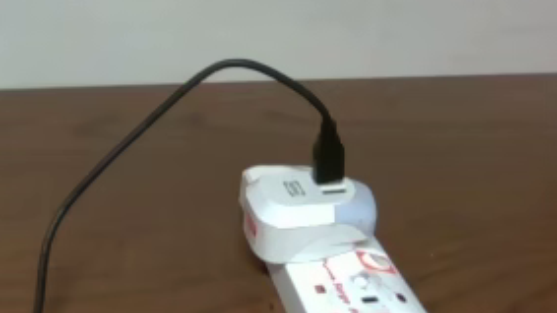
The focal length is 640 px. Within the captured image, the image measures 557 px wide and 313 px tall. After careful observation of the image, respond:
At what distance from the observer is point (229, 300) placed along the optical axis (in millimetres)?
364

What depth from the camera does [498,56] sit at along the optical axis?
0.713 meters

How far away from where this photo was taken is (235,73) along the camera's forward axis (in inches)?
25.51

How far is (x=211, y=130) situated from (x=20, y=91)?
194 mm

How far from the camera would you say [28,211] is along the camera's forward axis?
41.5cm

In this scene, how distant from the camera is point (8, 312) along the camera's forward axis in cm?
33.0

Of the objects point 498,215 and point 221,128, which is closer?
point 498,215

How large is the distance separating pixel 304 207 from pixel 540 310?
0.153m

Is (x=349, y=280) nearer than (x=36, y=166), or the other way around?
(x=349, y=280)

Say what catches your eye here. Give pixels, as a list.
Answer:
- cable [38,302]

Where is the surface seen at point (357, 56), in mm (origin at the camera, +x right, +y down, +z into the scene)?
(74, -99, 667)

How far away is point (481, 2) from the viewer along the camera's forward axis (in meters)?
0.676

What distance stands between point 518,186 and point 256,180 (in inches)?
9.51

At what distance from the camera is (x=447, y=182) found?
51.5 centimetres

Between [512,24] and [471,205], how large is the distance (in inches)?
11.17

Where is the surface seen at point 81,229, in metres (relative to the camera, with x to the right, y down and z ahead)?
(-0.129, 0.048, 0.405)

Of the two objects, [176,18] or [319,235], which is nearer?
[319,235]

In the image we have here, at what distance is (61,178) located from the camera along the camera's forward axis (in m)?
0.455
